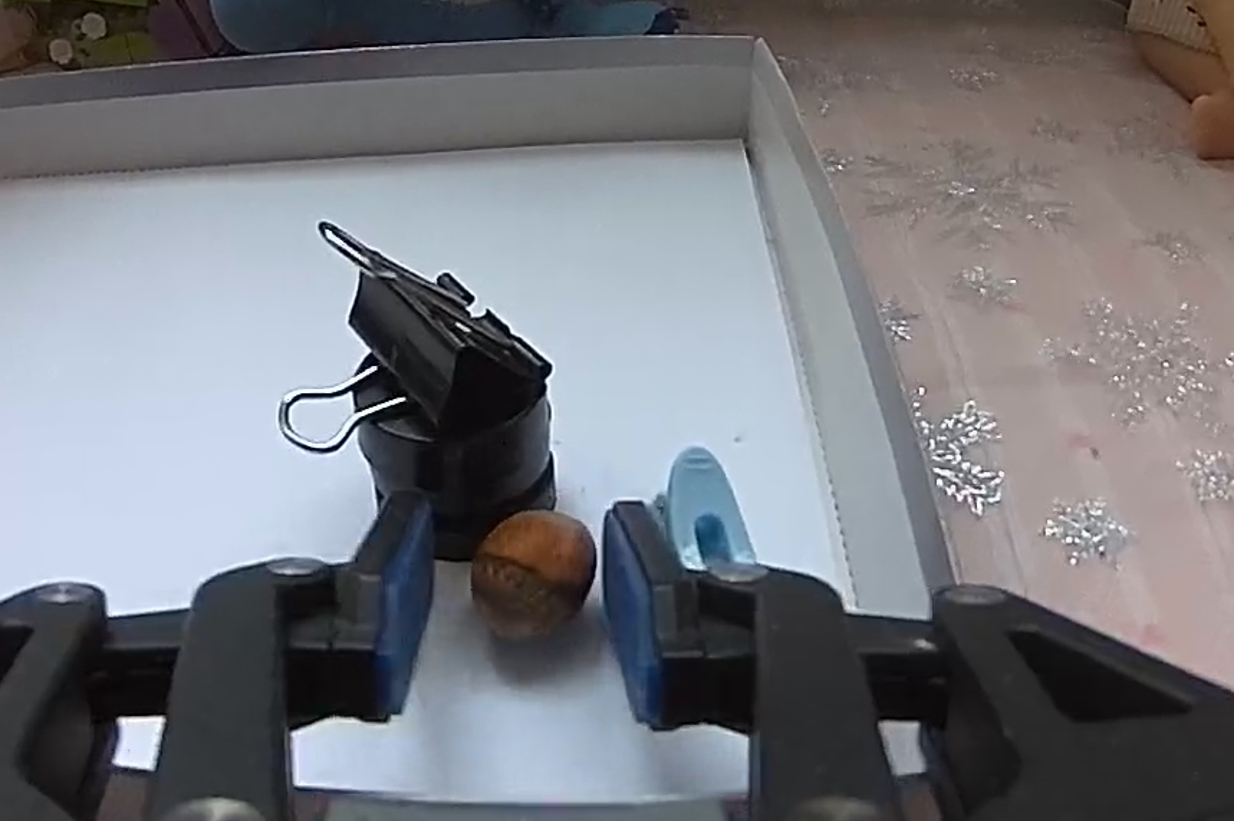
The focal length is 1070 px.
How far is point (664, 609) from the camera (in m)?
0.096
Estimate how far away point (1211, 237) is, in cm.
25.4
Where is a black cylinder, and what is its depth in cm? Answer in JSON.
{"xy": [464, 462], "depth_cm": 17.3}
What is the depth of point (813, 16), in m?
0.390
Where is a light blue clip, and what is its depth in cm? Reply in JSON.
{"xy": [708, 505], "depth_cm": 17.2}
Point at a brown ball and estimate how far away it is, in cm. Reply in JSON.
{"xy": [532, 563], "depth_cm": 16.2}
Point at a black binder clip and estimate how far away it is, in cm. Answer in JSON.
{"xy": [450, 348], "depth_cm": 16.8}
